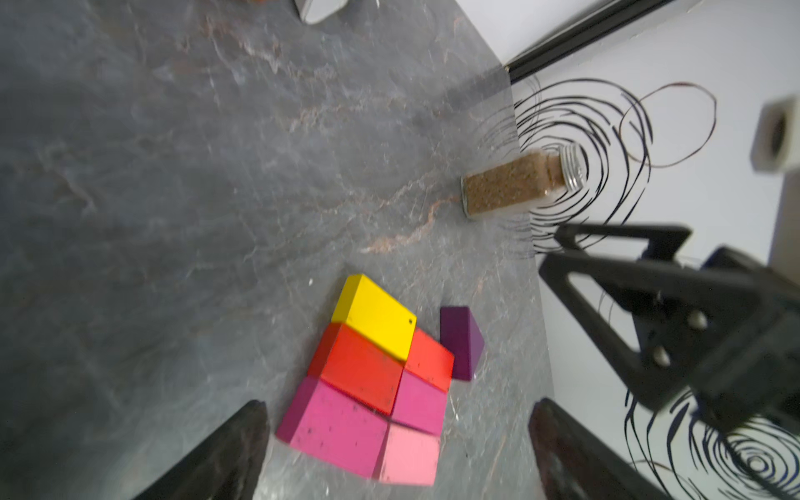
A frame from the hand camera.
My fingers reach the magenta brick at (329, 428) once I move 3.4 cm left, 5.0 cm down and 2.7 cm forward.
In the tool frame, the up-or-down offset from the tool line to the spice jar is 1.2 cm up.
In the photo, the yellow block at (368, 309) is found to the left of the gripper.
To grasp the spice jar, the jaws have to slide right.
The horizontal offset in the image from the tool tip to the purple block at (462, 339) is 5.6 cm right.
The forward offset of the purple block at (462, 339) from the gripper's fingertips along the approach axis is 12.0 cm.
